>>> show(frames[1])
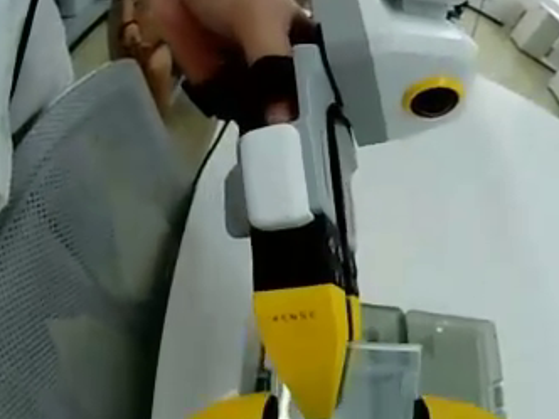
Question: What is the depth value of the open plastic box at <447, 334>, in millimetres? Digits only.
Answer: 294

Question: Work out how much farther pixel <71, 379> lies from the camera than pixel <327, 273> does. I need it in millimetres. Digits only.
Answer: 94

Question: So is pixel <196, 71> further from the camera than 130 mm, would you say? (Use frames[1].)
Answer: yes

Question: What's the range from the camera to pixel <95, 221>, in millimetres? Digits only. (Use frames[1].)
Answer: 245

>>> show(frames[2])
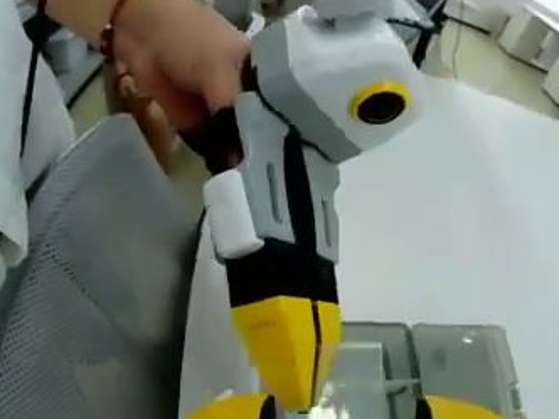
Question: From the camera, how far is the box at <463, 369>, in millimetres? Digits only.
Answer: 277

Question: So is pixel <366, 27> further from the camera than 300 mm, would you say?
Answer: no

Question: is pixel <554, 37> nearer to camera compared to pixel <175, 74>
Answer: no

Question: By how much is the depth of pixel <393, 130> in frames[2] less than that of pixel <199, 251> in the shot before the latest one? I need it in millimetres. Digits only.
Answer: 158

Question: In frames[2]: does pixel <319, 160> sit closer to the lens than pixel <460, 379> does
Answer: yes

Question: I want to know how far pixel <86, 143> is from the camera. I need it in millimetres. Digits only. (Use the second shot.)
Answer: 248

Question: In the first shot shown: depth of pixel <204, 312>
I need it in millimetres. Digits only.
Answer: 294

